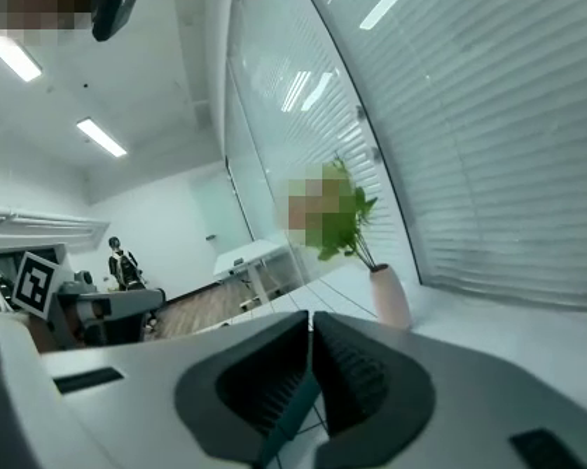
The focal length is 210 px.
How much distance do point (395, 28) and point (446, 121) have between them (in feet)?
0.670

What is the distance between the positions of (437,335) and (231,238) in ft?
14.789

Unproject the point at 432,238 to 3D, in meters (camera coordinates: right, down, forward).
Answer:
(0.300, 0.015, 0.405)

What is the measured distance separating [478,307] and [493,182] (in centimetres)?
21.9

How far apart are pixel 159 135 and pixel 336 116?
484.4cm

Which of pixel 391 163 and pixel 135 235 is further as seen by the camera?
pixel 135 235

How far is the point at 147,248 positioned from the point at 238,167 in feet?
9.695

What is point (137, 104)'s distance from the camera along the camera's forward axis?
267.8 cm

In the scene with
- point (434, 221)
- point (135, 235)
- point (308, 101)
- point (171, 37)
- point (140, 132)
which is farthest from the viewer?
point (135, 235)

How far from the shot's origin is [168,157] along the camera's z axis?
4043 millimetres

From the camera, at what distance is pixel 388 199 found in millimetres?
462

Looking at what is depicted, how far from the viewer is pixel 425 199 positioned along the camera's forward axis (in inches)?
15.11

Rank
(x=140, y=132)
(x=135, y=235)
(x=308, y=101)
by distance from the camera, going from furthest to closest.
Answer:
(x=135, y=235)
(x=140, y=132)
(x=308, y=101)

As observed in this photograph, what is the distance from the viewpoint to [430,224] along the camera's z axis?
39.5cm

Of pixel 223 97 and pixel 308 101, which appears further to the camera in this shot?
pixel 223 97

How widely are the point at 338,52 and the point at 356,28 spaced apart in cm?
7.9

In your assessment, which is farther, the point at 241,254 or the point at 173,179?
the point at 173,179

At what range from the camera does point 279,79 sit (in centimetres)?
73.7

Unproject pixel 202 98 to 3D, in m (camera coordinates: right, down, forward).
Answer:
(-1.752, -2.464, 3.319)

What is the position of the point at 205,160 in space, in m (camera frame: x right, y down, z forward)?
(-1.947, -1.572, 4.279)

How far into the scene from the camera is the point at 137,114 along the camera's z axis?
2.906 meters

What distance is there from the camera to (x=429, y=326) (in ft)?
1.037

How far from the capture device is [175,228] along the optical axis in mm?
4164
